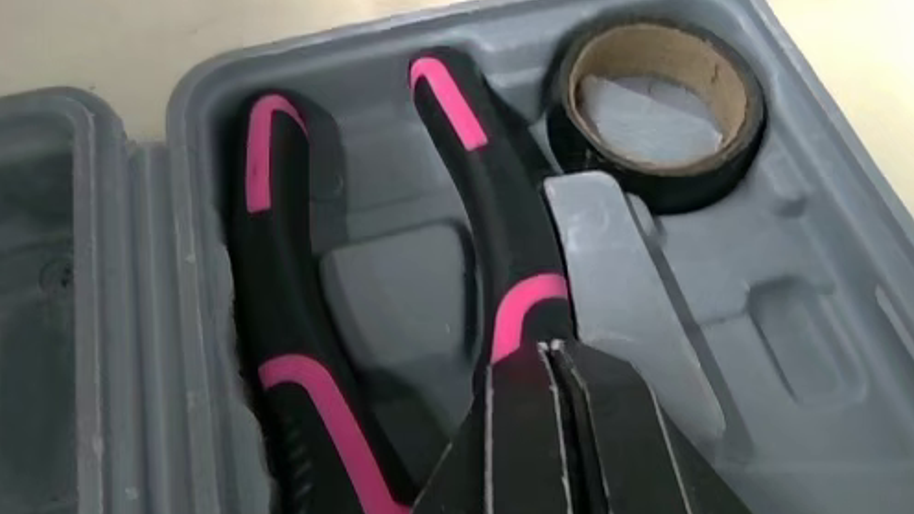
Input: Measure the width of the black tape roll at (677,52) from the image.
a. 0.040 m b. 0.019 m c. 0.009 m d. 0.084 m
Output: a.
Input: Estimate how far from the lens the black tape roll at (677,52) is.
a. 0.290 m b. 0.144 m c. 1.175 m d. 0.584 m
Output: b.
